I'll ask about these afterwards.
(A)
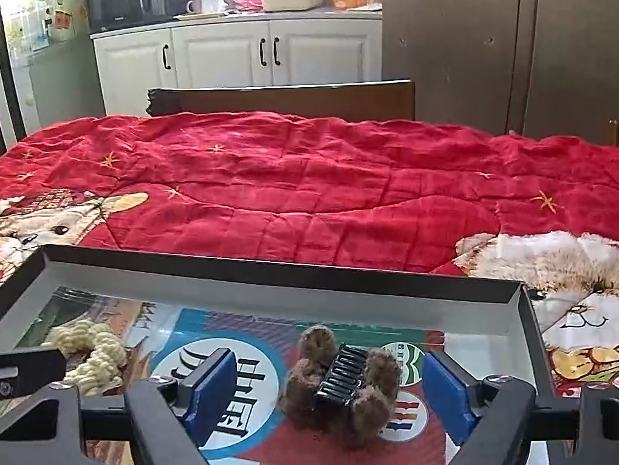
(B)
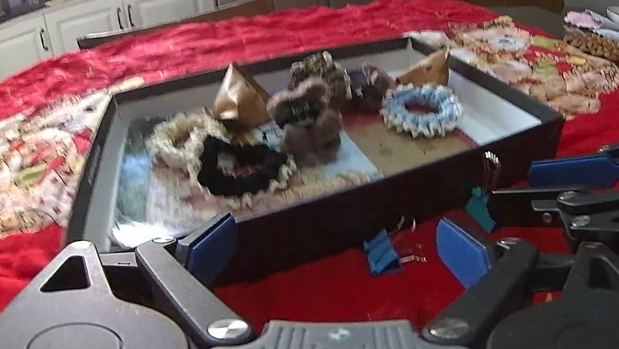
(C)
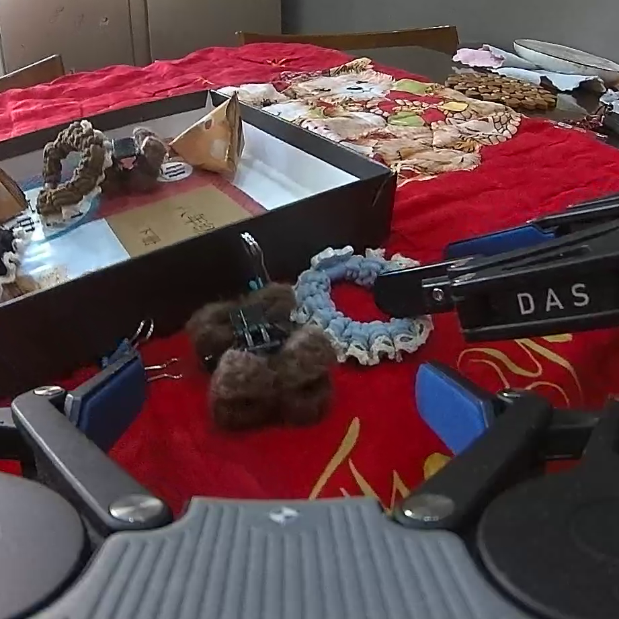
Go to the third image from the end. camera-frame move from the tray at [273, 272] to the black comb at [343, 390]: 3.8 cm right, 4.7 cm down and 7.1 cm back
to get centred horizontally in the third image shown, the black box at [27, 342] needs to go right.
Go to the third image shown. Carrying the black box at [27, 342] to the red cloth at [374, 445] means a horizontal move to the right in the frame.
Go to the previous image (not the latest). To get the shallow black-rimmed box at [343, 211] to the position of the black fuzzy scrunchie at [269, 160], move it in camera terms 4.6 cm left, 2.0 cm up and 5.3 cm forward.
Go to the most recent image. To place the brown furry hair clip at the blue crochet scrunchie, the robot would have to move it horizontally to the right in the image.
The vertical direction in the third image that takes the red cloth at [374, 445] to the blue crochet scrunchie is up.
